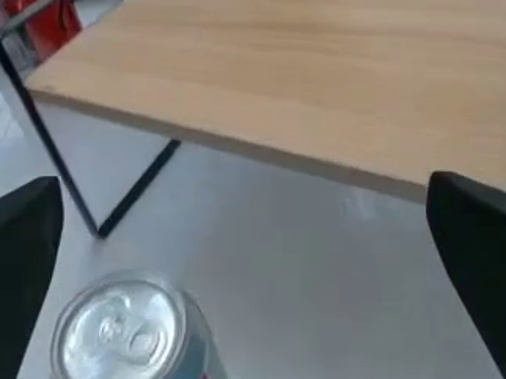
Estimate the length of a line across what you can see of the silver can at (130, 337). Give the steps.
True size ≈ 6.1 cm
Edges: (54, 337), (211, 337)
Size in pixels = 211 − 54 = 157 px
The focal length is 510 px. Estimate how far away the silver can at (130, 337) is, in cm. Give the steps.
Distance from the camera = focal length × true size ÷ size in pixels = 510 × 6.1 ÷ 157 = 19.8 cm
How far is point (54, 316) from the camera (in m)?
0.35
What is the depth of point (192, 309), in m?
0.20
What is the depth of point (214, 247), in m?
0.36
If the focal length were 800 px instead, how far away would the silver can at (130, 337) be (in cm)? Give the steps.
Distance from the camera = focal length × true size ÷ size in pixels = 800 × 6.1 ÷ 157 = 31.1 cm
